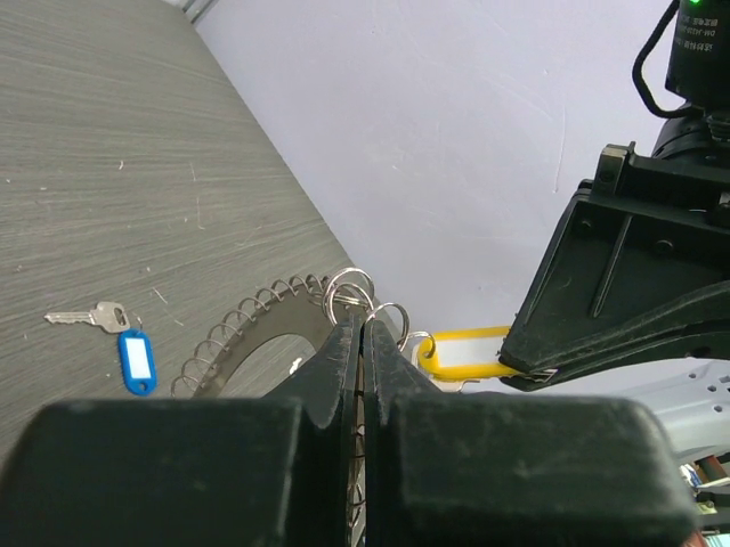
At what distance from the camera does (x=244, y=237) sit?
19.75 inches

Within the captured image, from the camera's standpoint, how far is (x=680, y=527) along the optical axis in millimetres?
29

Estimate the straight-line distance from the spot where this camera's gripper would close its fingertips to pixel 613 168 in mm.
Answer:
125

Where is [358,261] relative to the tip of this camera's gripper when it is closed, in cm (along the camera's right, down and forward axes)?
(-0.9, -4.1, 62.0)

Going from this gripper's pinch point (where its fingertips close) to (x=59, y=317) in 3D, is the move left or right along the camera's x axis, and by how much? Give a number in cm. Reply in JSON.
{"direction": "left", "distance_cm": 19.2}

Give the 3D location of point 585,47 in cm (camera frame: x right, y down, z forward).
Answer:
(30.1, -31.1, 60.3)

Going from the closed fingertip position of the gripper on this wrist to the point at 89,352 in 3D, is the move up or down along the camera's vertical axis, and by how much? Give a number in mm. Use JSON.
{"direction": "down", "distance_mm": 33}

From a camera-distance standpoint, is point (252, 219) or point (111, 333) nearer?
point (111, 333)

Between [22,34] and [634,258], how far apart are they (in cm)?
51.0

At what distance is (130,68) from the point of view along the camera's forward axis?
50.2cm

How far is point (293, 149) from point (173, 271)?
43.3 cm

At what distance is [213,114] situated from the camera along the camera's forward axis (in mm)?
603

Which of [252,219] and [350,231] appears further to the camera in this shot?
[350,231]

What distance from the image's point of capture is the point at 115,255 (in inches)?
13.54

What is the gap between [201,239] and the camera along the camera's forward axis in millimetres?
439

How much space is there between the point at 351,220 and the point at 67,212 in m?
0.474

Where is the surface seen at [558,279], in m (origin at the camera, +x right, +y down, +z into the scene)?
(0.076, 0.002, 0.176)

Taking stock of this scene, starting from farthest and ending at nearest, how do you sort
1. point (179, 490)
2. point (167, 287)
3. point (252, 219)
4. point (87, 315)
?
point (252, 219), point (167, 287), point (87, 315), point (179, 490)

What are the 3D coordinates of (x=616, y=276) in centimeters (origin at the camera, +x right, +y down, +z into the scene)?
(9.7, 0.0, 17.2)

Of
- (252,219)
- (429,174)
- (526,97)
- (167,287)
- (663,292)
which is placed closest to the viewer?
(663,292)

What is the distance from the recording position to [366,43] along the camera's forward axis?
689 millimetres

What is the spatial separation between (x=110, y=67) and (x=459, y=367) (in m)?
0.503

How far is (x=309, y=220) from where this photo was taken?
66.7 cm

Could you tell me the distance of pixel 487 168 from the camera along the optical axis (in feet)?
2.221

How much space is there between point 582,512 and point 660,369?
28.08 inches

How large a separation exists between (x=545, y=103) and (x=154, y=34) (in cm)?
54.6
